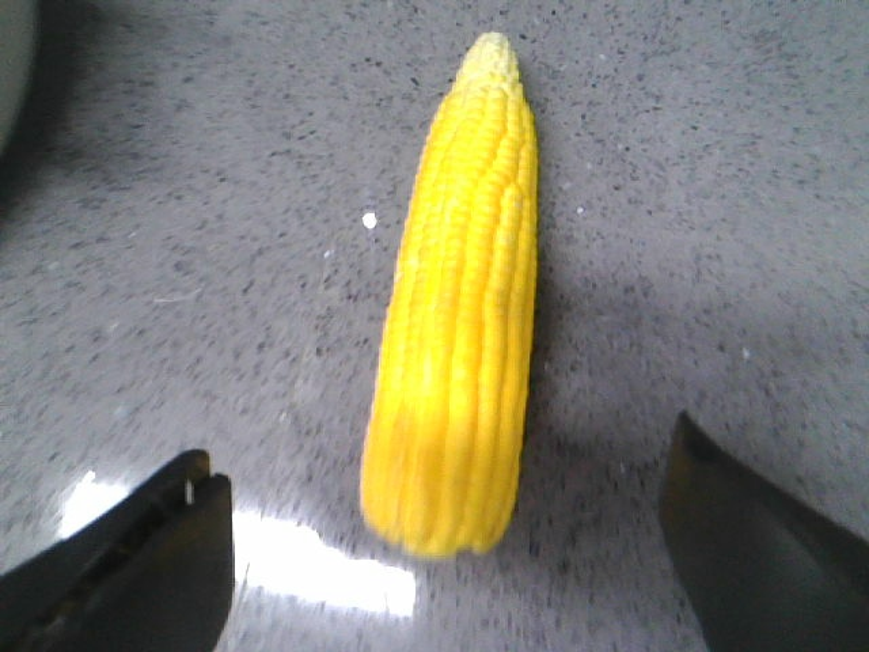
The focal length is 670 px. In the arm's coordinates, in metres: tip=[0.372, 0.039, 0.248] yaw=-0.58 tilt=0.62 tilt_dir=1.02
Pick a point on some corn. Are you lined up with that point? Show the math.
Corn: at (441, 454)
Spot straight below the gripper: (452, 492)
Offset right in the picture ~ -0.004 m
Offset up in the picture ~ 0.011 m
Picture right, in the arm's axes = (cos(yaw), sin(yaw)) = (cos(-0.58), sin(-0.58)) = (0.836, -0.548)
Picture up, in the arm's axes = (-sin(yaw), cos(yaw)) = (0.548, 0.836)
Move = offset right * picture right + offset up * picture up = -0.004 * (0.836, -0.548) + 0.011 * (0.548, 0.836) = (0.003, 0.011) m
Target = tip + move = (0.372, 0.039) + (0.003, 0.011) = (0.375, 0.050) m
Distance to move = sqrt(0.003**2 + 0.011**2) = 0.011 m
Lined up (within 0.02 m)? 0.011 < 0.02, so yes
